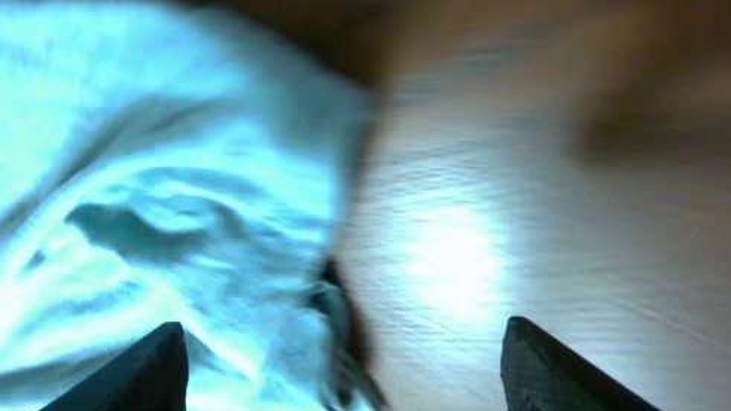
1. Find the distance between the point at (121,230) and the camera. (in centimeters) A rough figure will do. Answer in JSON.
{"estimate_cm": 17}
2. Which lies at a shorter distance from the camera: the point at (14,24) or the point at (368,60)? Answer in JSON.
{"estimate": "point at (368,60)"}
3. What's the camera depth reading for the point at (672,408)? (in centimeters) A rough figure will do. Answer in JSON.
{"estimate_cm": 14}
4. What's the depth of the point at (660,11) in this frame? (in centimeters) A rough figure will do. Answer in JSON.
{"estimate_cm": 10}
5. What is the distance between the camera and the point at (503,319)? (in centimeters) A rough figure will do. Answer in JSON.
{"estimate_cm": 15}
